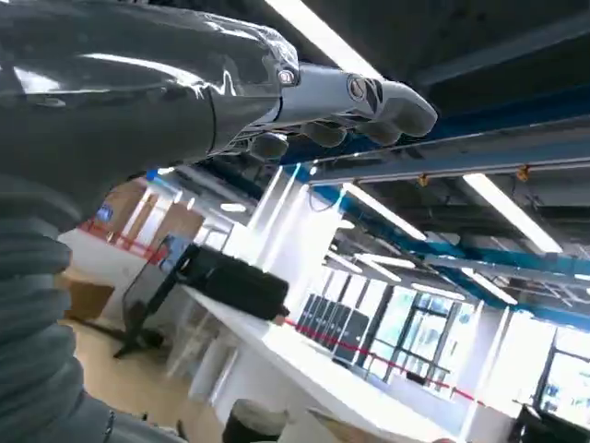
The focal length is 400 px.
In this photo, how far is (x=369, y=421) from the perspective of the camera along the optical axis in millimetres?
382

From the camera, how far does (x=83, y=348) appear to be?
3.812 feet

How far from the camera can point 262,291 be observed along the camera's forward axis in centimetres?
107.2

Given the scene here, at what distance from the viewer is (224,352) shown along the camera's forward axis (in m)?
1.126
